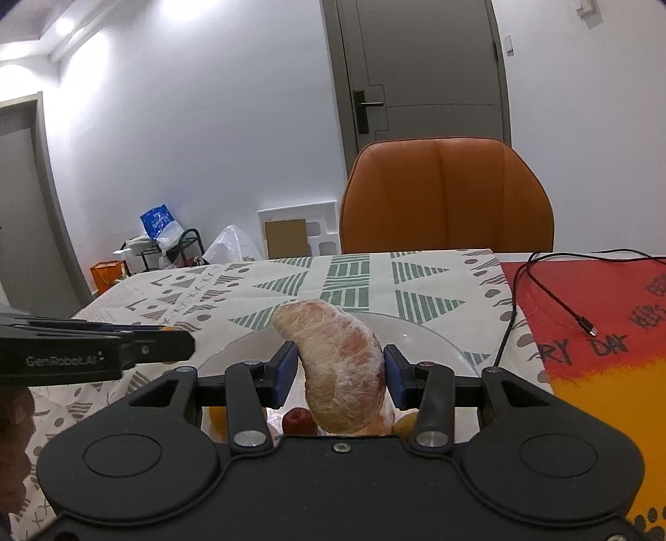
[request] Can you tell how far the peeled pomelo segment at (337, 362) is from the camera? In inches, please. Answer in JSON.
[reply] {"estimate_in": 5}
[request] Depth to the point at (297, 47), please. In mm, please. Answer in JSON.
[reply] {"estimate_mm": 1288}
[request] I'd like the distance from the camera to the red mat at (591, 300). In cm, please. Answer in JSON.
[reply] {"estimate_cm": 28}
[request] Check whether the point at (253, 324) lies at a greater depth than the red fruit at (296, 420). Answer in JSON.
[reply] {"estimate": true}
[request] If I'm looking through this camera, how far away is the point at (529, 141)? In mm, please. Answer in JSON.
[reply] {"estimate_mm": 1124}
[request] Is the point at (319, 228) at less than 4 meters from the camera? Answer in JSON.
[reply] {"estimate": true}
